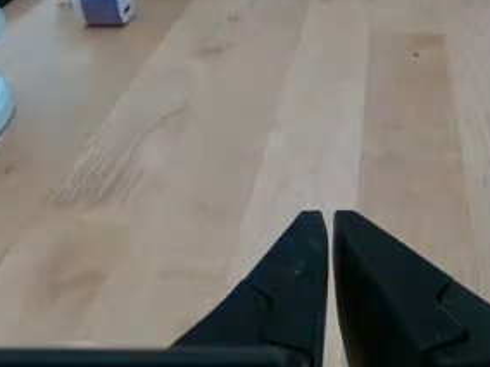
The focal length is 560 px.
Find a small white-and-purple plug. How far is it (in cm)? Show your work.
Location: (104, 2)
Edges: (69, 3), (133, 3)
Apparent size = 133 - 69 = 64 px
Physical size ≈ 4.4 cm
Depth = focal length × physical size / apparent size = 560 × 4.4 / 64 = 38.5 cm
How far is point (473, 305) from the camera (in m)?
0.068
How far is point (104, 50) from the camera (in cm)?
37.3
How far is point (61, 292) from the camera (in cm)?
20.8
